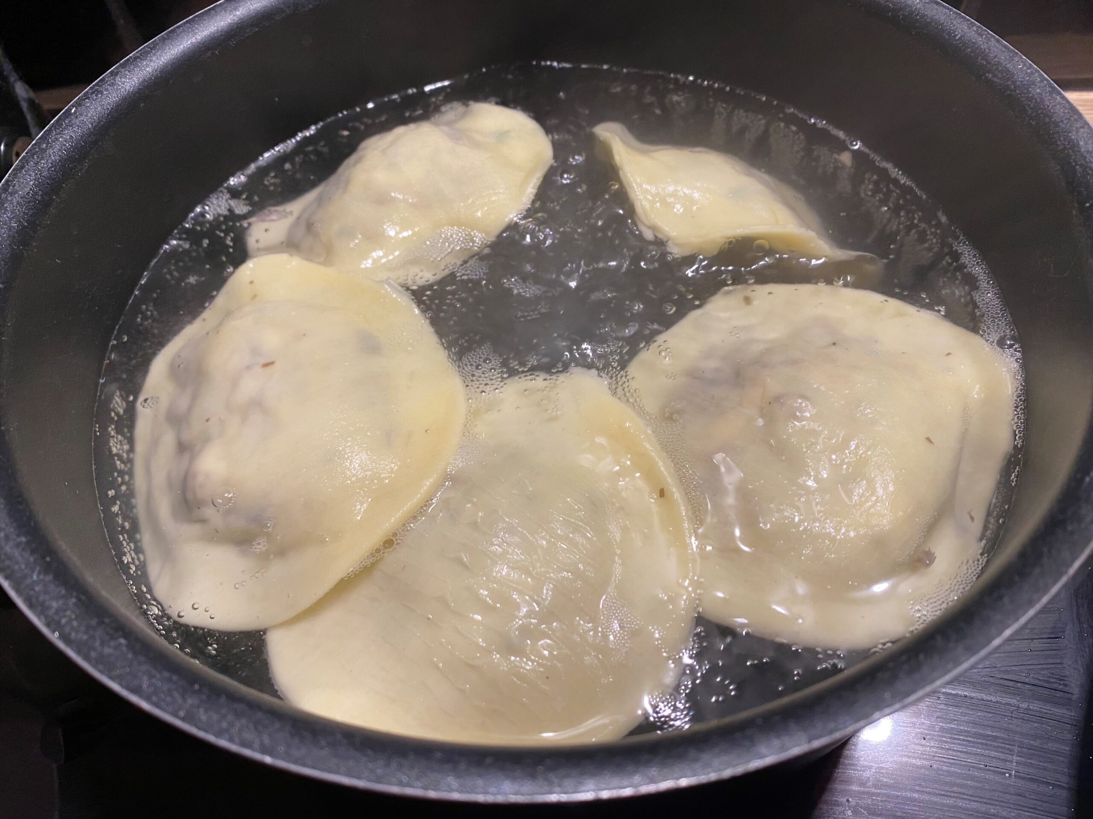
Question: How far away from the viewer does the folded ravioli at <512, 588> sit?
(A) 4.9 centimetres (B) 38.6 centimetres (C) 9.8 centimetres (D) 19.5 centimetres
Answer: (D) 19.5 centimetres

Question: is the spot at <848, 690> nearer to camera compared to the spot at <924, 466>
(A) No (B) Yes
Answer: (B) Yes

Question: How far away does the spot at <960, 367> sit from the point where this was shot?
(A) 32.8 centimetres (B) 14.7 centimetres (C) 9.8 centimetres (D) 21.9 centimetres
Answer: (D) 21.9 centimetres

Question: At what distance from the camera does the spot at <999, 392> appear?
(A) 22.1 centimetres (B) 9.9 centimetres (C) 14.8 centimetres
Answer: (A) 22.1 centimetres

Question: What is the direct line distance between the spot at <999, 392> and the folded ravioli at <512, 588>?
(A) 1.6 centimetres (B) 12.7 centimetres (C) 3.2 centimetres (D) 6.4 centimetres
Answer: (B) 12.7 centimetres

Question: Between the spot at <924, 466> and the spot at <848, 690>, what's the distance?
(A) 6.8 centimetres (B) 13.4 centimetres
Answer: (A) 6.8 centimetres

